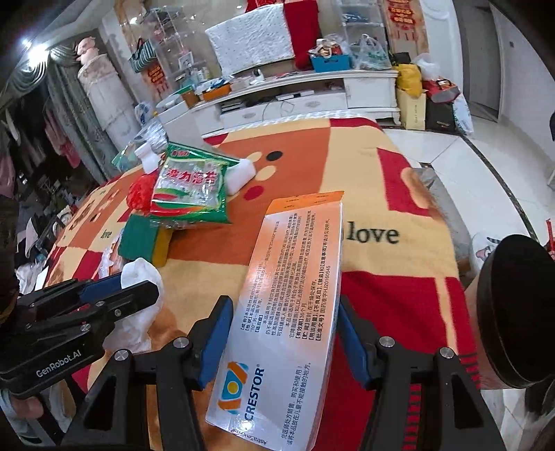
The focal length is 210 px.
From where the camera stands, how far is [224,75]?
1528mm

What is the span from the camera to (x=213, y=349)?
0.08 metres

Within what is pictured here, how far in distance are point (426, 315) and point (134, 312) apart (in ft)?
0.72

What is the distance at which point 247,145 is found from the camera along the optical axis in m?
0.41

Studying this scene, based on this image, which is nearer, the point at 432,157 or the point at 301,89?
the point at 432,157

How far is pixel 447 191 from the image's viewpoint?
2.733ft

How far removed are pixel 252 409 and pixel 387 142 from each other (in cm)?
40.3

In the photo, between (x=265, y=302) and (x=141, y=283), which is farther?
(x=141, y=283)

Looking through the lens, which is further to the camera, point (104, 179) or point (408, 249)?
point (104, 179)

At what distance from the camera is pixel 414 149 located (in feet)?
3.66

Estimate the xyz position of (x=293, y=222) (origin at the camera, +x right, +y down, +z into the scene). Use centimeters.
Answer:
(0.8, -1.4, 12.9)

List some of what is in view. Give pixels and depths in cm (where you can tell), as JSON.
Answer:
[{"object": "glossy flat box", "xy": [287, 305], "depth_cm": 9.9}, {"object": "black bin", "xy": [520, 312]}]

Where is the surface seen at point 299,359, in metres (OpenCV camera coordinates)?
(0.009, 0.048, 0.082)

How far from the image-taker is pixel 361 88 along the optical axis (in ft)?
3.98

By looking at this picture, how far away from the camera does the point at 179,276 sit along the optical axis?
0.23 meters

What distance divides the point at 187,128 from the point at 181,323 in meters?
0.36

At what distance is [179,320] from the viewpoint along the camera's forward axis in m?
0.20

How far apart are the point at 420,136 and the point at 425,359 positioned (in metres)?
1.76
